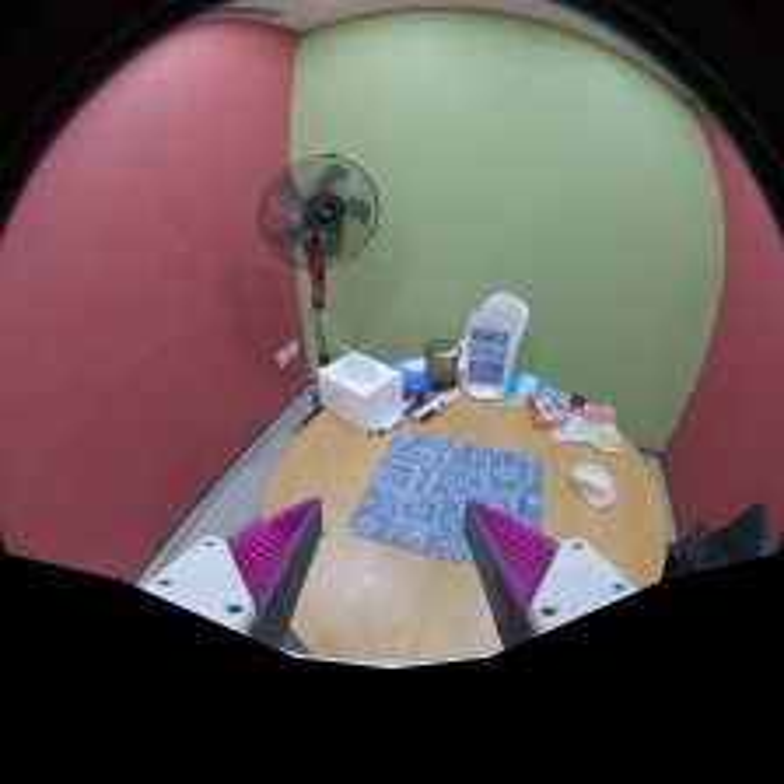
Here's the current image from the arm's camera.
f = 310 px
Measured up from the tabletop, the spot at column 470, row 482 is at 0.0 in.
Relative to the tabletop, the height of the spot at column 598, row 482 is 1.5 in.
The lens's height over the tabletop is 16.7 in.
